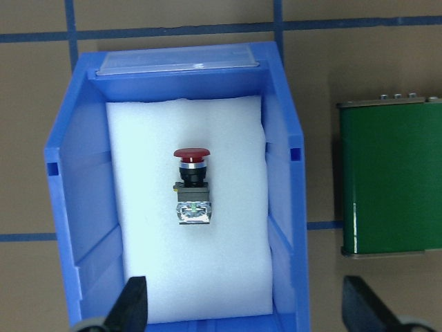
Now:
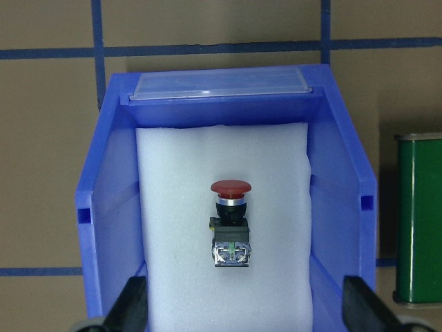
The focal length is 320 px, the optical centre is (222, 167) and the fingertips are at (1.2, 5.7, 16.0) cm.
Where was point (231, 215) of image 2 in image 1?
[192, 177]
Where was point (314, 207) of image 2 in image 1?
[269, 172]
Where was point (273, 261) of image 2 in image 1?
[234, 221]
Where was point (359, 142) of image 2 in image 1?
[292, 105]
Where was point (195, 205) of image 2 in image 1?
[162, 171]
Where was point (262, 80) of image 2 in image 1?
[216, 56]
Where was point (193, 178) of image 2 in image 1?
[160, 147]
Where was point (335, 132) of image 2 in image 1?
[276, 98]
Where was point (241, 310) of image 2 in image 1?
[207, 266]
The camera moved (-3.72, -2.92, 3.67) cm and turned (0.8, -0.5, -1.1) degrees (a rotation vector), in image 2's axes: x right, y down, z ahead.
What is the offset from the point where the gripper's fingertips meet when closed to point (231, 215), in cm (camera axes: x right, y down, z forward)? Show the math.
In image 1: (192, 177)
Lens distortion: small
With the camera's turn undone = (192, 177) rotated by (-0.8, 0.5, 1.1) degrees = (195, 181)
Parallax in x = 195 − 231 = -36 px
Pixels from centre = 195 − 222 = -27 px
Depth = (focal length × move right − pixels from centre × move ahead) / parallax = (320 × (-3.72) − (-27) × 3.67) / (-36) = (-1190.4 − (-99.09)) / (-36) = -1091.31 / (-36) = 30.3 cm
Right of the camera = (x − centre x) × depth / focal length = (231 − 222) × 30.3 / 320 = 0.9 cm
Down from the camera = (y − centre y) × depth / focal length = (215 − 167) × 30.3 / 320 = 4.5 cm
From the fingertips = (right, down, depth) − fingertips = (0.9, 4.5, 30.3) − (1.2, 5.7, 16.0) = (-0.3, -1.2, 14.3) cm
Between the fingers? no
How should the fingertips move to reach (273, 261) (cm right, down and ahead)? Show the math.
In image 1: (234, 221)
Lens distortion: small
With the camera's turn undone = (234, 221) rotated by (-0.8, 0.5, 1.1) degrees = (236, 226)
Parallax in x = 236 − 273 = -37 px
Pixels from centre = 236 − 222 = 14 px
Depth = (focal length × move right − pixels from centre × move ahead) / parallax = (320 × (-3.72) − 14 × 3.67) / (-37) = (-1190.4 − 51.38) / (-37) = -1241.78 / (-37) = 33.6 cm
Right of the camera = (x − centre x) × depth / focal length = (273 − 222) × 33.6 / 320 = 5.4 cm
Down from the camera = (y − centre y) × depth / focal length = (261 − 167) × 33.6 / 320 = 9.9 cm
From the fingertips = (right, down, depth) − fingertips = (5.4, 9.9, 33.6) − (1.2, 5.7, 16.0) = (4.2, 4.2, 17.6) cm
Between the fingers? no
